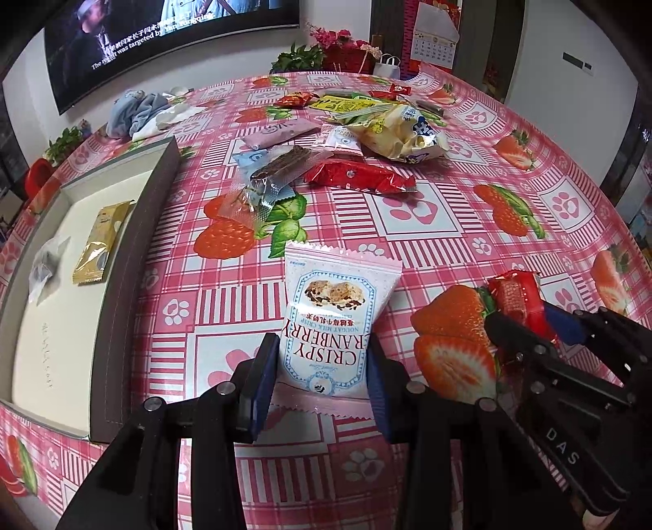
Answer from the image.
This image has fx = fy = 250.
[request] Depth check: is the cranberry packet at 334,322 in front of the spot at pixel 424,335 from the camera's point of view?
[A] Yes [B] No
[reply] A
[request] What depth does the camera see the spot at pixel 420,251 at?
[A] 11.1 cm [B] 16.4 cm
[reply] B
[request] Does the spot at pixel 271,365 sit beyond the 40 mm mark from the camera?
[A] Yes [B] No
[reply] A
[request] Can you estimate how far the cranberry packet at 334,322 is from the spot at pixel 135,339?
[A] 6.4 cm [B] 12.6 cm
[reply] B
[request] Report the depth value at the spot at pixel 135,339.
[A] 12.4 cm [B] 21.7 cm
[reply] A
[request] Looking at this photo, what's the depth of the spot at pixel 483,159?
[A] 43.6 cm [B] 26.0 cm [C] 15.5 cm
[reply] B
